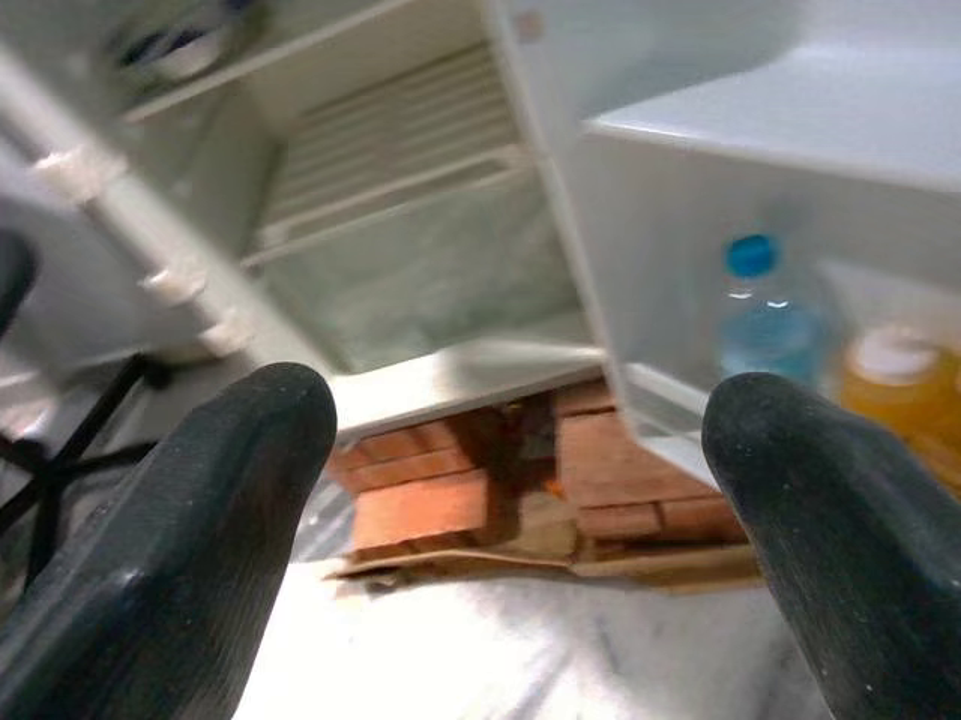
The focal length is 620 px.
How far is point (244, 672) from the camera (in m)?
0.073
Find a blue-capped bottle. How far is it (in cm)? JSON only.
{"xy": [772, 329], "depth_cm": 39.9}
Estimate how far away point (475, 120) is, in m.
0.583
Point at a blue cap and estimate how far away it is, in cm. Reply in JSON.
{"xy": [753, 255], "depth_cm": 38.2}
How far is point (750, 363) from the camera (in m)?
0.416
